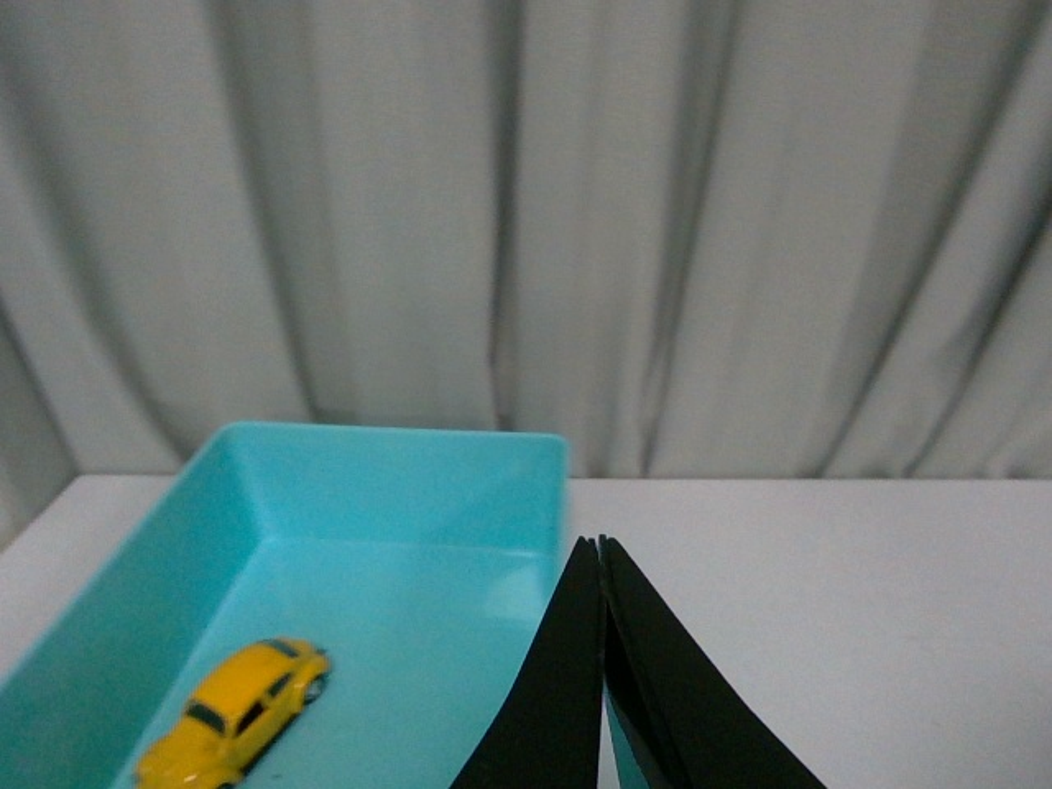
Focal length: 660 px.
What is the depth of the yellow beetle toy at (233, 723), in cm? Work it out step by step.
Actual size ~ 4.9 cm
Edges: (194, 689), (265, 751)
Size in the image = sqrt((265 - 194)**2 + (751 - 689)**2) = 94 px
Depth = focal length * actual size / size in the image = 660 * 4.9 / 94 = 34.4 cm
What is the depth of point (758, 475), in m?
0.56
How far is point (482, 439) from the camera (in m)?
0.43
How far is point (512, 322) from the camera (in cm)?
47.9
